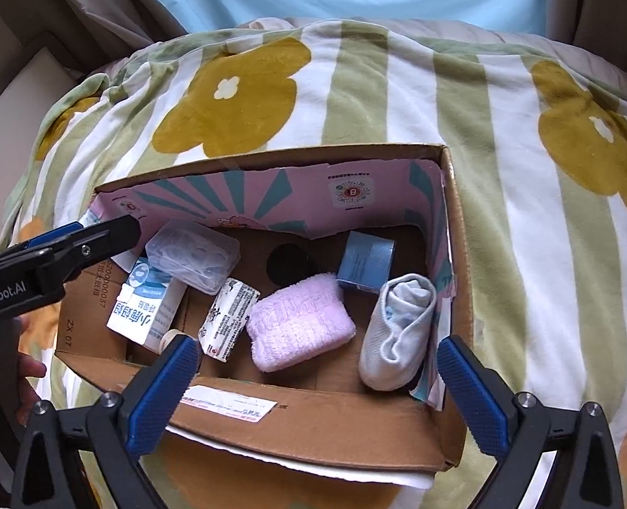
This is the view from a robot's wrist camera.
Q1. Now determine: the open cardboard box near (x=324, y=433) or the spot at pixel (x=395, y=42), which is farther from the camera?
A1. the spot at pixel (x=395, y=42)

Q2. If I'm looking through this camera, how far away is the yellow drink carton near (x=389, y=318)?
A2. I can't see the yellow drink carton here.

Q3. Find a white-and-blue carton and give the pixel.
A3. (x=143, y=307)

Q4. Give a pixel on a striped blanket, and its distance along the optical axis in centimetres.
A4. (x=547, y=266), 18.6 cm

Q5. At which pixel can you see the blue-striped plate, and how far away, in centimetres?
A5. This image doesn't seem to have a blue-striped plate in it.

